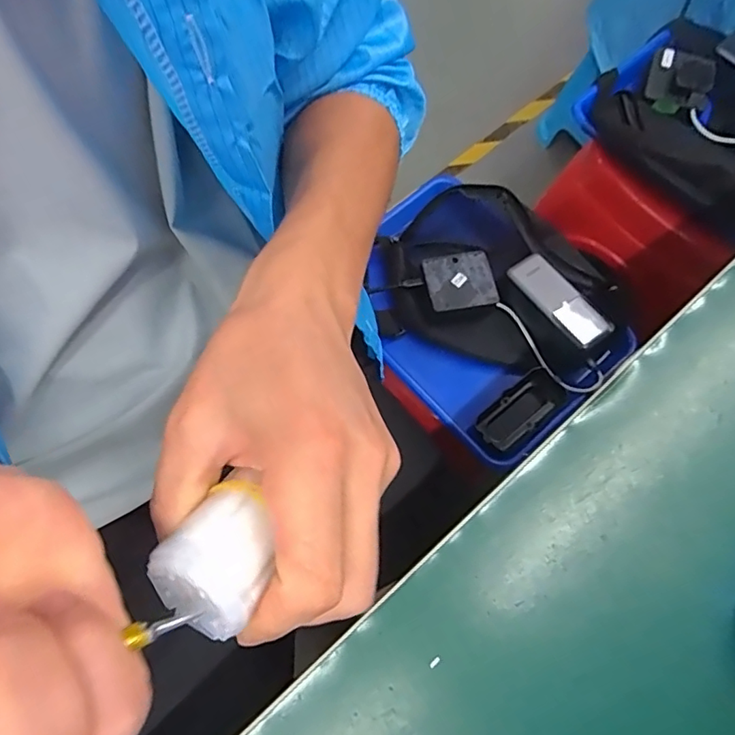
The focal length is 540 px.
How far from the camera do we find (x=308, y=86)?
0.329 metres

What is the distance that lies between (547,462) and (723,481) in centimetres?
8.9

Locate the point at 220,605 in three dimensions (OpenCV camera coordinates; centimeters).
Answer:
(-4.5, 7.3, 15.7)

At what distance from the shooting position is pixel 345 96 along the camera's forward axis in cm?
32.6

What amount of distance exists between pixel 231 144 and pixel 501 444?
45.7 centimetres

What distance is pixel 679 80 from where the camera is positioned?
2.286 feet

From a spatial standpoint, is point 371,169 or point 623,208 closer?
point 371,169

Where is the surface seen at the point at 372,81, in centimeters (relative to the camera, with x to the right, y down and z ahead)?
(0.1, -17.1, 33.8)

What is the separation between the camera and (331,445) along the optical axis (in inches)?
6.80

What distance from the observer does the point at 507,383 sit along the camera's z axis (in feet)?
2.124

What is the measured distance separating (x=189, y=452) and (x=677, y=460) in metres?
0.240

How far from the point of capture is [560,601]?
24.9 centimetres

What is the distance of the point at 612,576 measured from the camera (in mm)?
257

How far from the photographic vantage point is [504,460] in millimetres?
587

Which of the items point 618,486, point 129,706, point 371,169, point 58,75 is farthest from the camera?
point 371,169

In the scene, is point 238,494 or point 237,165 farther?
point 237,165

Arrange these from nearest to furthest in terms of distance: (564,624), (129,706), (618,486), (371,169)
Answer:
(129,706) → (564,624) → (618,486) → (371,169)

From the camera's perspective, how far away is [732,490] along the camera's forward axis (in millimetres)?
281

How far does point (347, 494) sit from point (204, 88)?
16.4 cm

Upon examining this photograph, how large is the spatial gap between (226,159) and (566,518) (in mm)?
229

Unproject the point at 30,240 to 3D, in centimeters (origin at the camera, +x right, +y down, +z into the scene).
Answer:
(-16.9, -6.3, 25.9)

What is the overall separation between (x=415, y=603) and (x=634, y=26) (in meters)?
1.105
